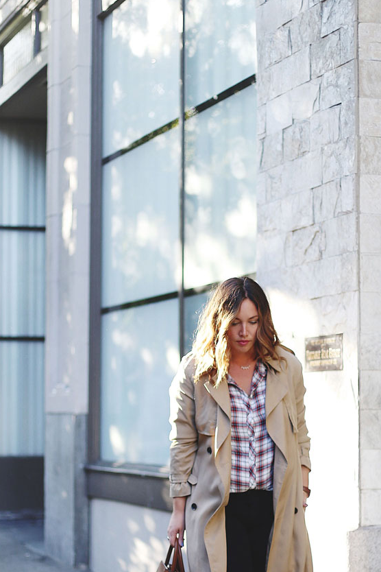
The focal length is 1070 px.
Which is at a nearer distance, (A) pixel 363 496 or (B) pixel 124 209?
(A) pixel 363 496

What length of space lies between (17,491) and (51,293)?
3957 millimetres

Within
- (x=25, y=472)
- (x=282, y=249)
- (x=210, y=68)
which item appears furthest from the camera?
(x=25, y=472)

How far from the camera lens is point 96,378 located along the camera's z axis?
32.9ft

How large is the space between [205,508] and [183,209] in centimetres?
424

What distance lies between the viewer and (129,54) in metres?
9.67

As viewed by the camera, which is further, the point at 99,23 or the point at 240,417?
the point at 99,23

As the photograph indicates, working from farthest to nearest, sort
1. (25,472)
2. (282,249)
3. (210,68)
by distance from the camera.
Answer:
1. (25,472)
2. (210,68)
3. (282,249)

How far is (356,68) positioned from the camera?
550 centimetres

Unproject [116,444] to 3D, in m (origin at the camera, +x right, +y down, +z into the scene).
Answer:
(-0.66, 1.43, 9.61)

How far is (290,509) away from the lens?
468 cm

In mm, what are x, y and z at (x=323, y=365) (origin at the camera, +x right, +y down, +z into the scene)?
(713, 427, 5679)

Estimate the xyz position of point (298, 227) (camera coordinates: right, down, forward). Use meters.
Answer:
(0.61, -0.33, 5.99)

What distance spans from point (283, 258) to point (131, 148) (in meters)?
3.75

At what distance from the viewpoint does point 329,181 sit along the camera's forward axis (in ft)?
18.7

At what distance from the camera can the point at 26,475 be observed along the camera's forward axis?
13557 mm

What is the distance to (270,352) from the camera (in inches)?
190

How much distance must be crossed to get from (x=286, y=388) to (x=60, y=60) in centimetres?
660

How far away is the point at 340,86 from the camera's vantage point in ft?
18.5

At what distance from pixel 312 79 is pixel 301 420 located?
2.01m

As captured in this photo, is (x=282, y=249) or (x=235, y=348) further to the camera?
(x=282, y=249)

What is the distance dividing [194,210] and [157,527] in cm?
249

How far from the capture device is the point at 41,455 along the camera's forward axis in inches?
541
